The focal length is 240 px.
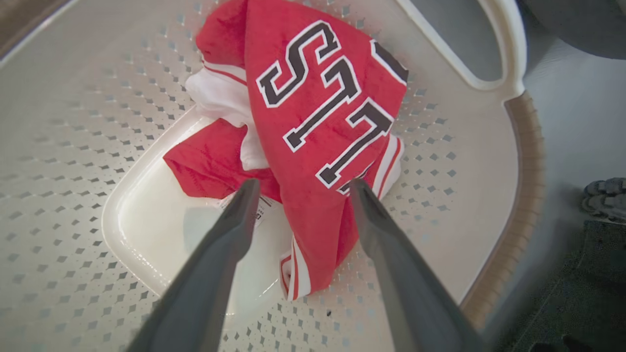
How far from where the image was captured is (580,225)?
329 mm

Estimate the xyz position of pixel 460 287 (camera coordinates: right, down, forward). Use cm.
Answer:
(7.9, 6.3, 12.4)

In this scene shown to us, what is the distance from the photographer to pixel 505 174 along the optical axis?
134 mm

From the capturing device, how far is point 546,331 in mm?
275

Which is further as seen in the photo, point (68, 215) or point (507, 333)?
point (507, 333)

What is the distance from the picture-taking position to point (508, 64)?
11.6 cm

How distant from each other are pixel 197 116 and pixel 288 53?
4.49 inches

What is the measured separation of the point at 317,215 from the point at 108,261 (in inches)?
7.13

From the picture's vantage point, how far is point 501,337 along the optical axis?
29.9 centimetres

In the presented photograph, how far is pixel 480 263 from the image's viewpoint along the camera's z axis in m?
0.124

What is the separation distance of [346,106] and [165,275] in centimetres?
22.1

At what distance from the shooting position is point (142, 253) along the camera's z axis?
21.4 cm

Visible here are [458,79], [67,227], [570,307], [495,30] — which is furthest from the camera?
[570,307]

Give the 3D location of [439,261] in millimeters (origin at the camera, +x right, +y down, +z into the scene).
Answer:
(77, 57, 144)

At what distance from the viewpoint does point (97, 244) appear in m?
0.187

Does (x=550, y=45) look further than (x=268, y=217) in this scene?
Yes

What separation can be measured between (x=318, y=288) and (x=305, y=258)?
34mm

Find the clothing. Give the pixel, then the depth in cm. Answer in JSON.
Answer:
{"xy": [317, 113], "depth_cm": 14.7}
